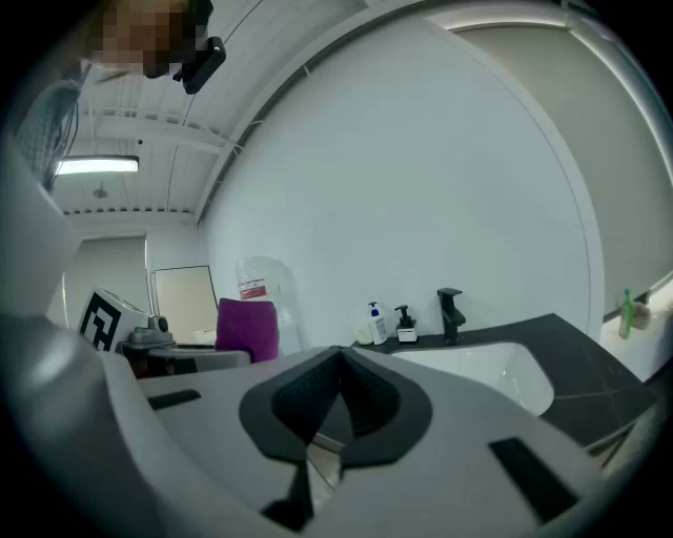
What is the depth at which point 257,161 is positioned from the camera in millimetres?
1141

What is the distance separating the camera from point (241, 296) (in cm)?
89.1

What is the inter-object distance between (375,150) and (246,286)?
997mm

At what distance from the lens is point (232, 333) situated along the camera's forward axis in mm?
139

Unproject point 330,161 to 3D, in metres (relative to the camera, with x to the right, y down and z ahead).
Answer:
(-0.040, -0.563, 0.736)

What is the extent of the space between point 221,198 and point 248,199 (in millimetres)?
879

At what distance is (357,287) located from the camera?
72.8 cm

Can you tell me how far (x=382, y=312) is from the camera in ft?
2.12

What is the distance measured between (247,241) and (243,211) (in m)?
0.30

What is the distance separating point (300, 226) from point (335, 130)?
575 mm

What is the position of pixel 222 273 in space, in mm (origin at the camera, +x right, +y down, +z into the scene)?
(-1465, 59, 1747)

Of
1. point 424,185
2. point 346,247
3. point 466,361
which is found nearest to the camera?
point 466,361

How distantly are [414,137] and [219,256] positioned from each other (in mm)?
2288

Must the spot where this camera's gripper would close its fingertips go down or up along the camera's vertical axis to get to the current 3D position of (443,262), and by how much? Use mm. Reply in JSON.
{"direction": "up", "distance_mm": 78}

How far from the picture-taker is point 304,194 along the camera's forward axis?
2.802 ft

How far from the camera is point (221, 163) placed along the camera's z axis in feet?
4.56

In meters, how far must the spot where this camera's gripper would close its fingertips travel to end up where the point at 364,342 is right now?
0.60

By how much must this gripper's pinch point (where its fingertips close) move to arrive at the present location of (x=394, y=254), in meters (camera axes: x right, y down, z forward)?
(0.234, -0.110, 0.511)

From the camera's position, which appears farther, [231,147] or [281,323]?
[231,147]

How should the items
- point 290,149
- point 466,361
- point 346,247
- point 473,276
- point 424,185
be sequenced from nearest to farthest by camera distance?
point 466,361 < point 473,276 < point 424,185 < point 346,247 < point 290,149

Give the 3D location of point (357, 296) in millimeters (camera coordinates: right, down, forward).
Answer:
(87, 130, 732)

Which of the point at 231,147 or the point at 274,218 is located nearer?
the point at 274,218

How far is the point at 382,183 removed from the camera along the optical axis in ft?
2.00

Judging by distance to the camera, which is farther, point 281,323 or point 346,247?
point 281,323

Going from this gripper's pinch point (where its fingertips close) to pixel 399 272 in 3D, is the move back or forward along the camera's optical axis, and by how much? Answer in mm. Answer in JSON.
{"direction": "forward", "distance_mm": 508}

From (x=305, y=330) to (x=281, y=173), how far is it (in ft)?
3.47

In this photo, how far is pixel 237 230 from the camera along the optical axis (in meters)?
1.39
